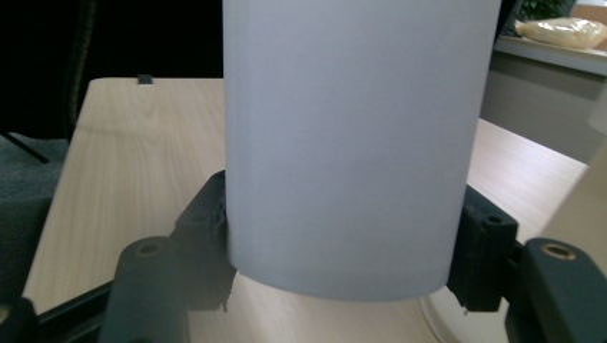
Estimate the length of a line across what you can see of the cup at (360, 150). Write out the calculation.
Real span: about 5.4 cm
Opposite edges: (226, 150), (471, 150)
Span in the image = 471 - 226 = 245 px
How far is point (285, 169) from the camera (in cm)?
6.1
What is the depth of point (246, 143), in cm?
6.5
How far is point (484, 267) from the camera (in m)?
0.073
